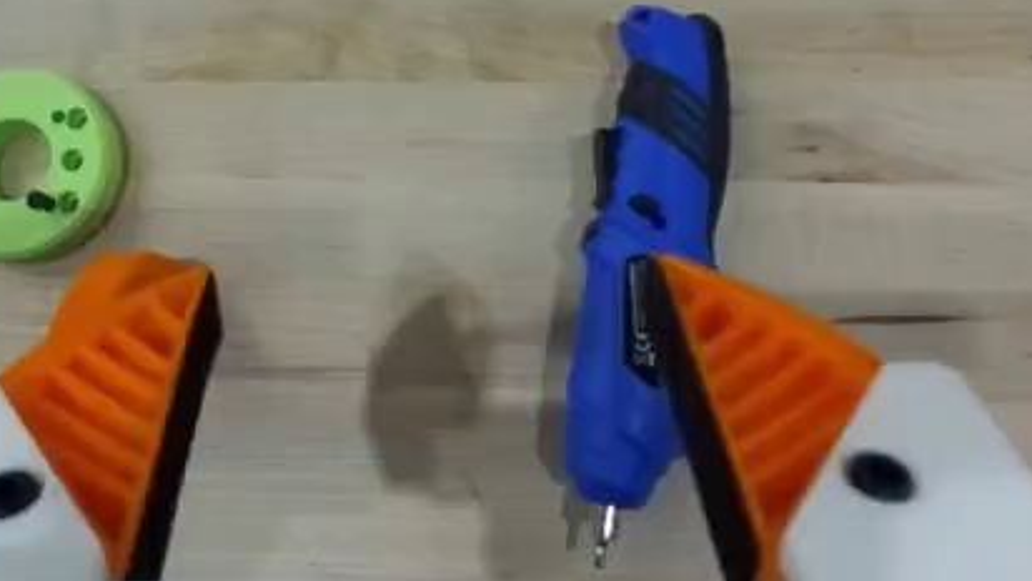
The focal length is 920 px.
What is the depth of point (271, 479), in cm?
39.7
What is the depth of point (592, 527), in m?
0.382
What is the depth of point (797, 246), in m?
0.393
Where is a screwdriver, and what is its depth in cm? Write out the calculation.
Position in the image: (665, 138)
Edge pixels: (617, 534), (677, 14)
Apparent span = sqrt((677 - 617)^2 + (534 - 14)^2) = 523 px
True span: about 21.7 cm
Distance = focal length * true span / apparent span = 920 * 21.7 / 523 = 38.2 cm
